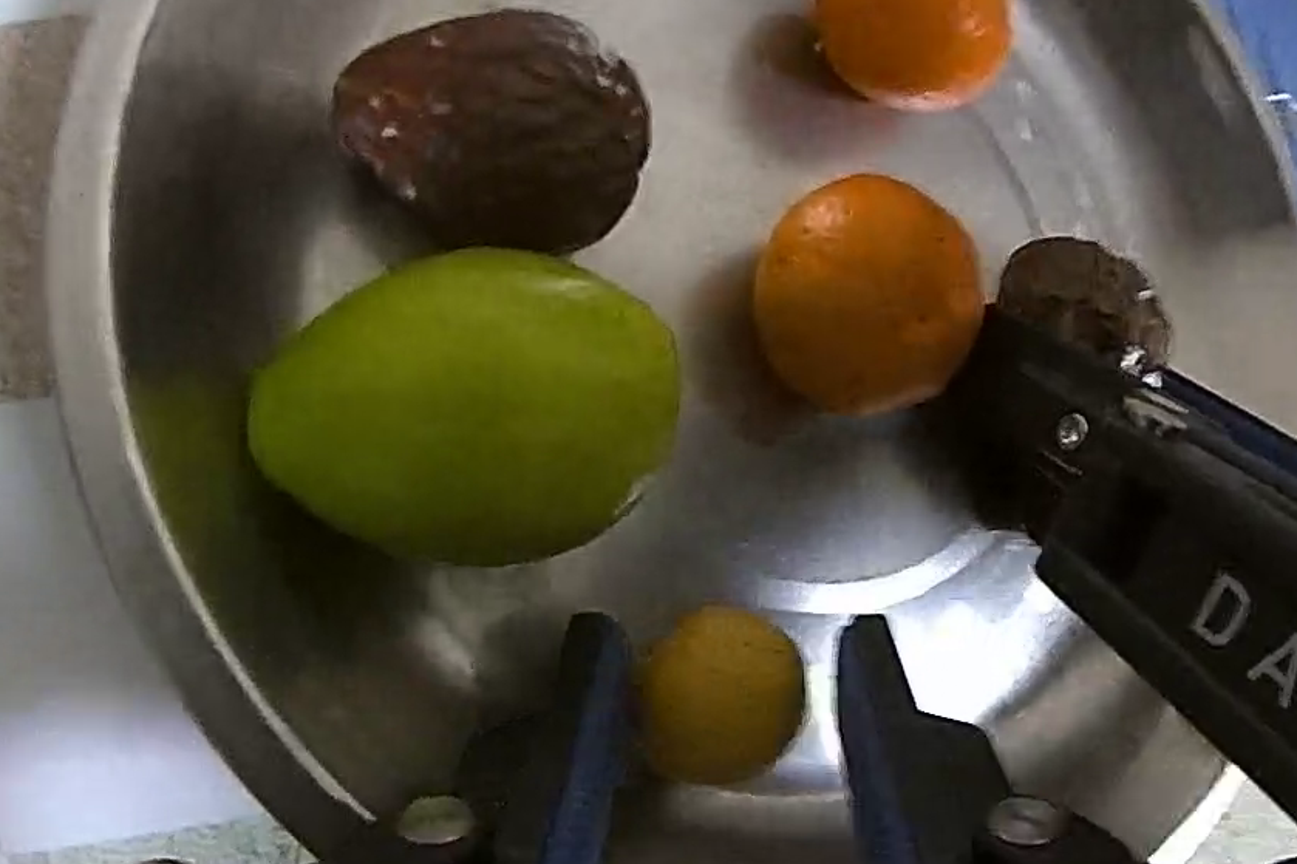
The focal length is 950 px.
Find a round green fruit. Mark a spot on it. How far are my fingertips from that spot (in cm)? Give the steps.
Where the fingertips would meet: pixel (716, 637), depth: about 13.1 cm
Round green fruit: pixel (483, 408), depth: about 9.9 cm
Forward = object depth - fingertip depth = 9.9 - 13.1 = -3.2 cm
Right of the fingertips: about -2.5 cm
Down from the fingertips: about -3.3 cm
Distance = sqrt(forward^2 + right^2 + down^2) = sqrt((-3.2)^2 + (-2.5)^2 + (-3.3)^2) = 5.2 cm
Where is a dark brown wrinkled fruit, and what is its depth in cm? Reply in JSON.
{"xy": [500, 129], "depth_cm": 11.4}
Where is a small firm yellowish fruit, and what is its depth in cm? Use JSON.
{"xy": [722, 680], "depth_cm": 11.3}
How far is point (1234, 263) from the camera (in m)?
0.19
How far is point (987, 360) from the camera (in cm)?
14.2
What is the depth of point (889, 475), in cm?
16.1
